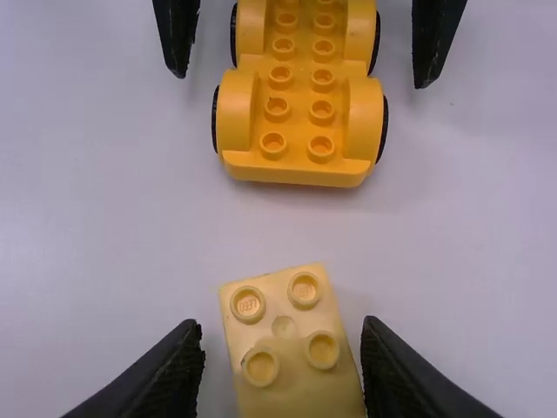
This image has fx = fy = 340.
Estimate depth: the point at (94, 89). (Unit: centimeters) 15.7
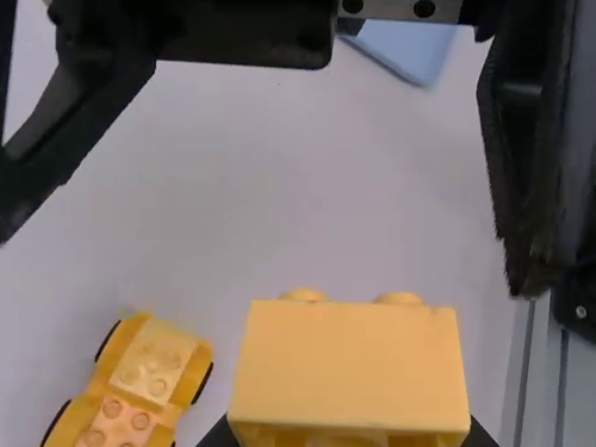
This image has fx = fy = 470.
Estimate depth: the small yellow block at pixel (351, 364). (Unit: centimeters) 6.4
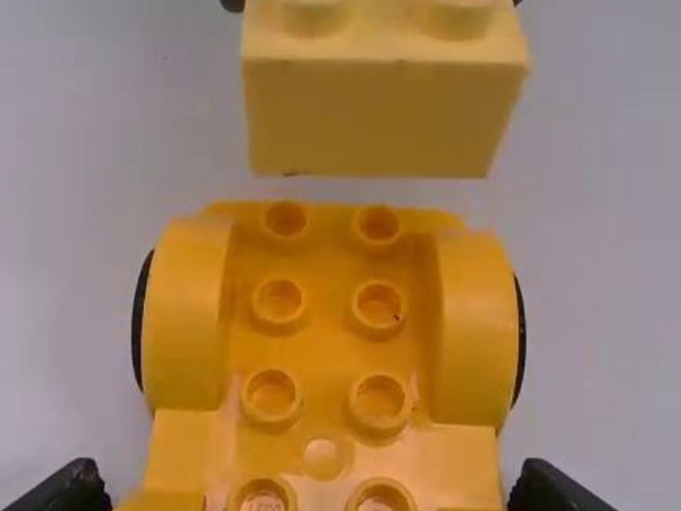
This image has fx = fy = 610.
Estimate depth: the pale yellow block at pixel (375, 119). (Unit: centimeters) 7.4
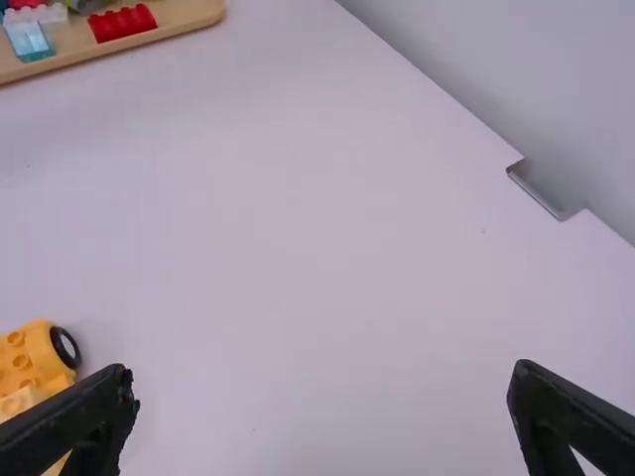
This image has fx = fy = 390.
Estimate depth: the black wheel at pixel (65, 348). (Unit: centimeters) 23.1
